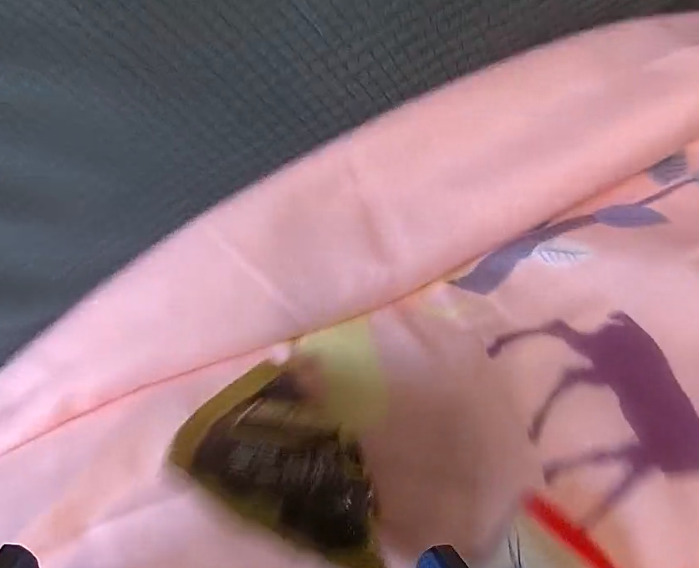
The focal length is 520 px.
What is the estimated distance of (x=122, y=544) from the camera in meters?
0.206

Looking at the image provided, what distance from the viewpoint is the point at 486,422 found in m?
0.181

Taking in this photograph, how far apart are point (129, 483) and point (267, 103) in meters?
0.189

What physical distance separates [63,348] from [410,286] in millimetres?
184

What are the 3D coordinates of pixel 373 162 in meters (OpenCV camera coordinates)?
(0.011, -0.050, 0.211)

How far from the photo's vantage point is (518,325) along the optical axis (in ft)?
0.640

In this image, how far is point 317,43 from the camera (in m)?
0.189

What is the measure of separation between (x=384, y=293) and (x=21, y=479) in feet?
0.795

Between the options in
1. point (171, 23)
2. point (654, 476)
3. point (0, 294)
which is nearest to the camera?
point (654, 476)

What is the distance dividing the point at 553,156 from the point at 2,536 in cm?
35.8

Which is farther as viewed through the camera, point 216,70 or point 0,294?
point 0,294

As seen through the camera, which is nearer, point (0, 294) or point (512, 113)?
point (512, 113)

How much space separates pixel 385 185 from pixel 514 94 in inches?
2.80

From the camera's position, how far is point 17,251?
0.705 ft

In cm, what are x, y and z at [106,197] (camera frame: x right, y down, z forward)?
(-10.4, -4.3, 20.9)

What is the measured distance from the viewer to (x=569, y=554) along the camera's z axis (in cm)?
13.8

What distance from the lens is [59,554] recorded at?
0.700 ft

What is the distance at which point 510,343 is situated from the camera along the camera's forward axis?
0.633ft

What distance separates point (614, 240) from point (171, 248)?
0.193 metres

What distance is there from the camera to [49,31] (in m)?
0.160

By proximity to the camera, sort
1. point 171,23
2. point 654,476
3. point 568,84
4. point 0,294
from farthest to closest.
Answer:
point 0,294 > point 568,84 > point 171,23 > point 654,476

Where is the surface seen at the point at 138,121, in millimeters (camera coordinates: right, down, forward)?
(-81, -70, 192)
